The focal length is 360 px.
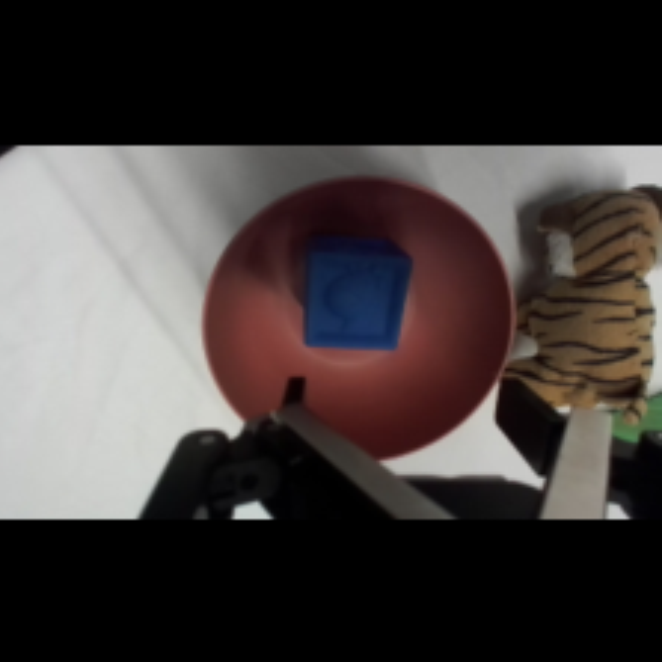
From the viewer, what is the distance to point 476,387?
0.220 meters

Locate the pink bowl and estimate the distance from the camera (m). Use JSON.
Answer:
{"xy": [250, 328], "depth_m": 0.236}

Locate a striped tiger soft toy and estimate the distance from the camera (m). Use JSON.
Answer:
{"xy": [592, 319], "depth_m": 0.195}

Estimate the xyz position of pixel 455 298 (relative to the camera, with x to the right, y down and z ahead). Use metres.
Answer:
(0.080, -0.021, 0.230)

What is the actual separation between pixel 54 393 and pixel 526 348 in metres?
0.353

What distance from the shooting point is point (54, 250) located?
9.32 inches

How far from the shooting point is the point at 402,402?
0.842 feet

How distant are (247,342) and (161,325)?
7.2 centimetres

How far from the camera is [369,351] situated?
0.881ft

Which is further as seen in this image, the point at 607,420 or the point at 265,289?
the point at 265,289

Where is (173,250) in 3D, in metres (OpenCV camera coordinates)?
(-0.104, -0.053, 0.238)

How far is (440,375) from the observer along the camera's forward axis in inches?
9.68

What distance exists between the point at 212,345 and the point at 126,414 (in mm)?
142

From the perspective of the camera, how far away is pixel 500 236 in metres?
0.239

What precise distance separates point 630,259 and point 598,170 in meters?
0.073

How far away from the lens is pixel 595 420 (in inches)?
3.99

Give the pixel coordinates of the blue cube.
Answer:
[354,295]

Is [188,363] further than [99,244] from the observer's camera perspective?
Yes

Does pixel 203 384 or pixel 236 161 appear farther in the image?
pixel 203 384

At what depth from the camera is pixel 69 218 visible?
0.229m
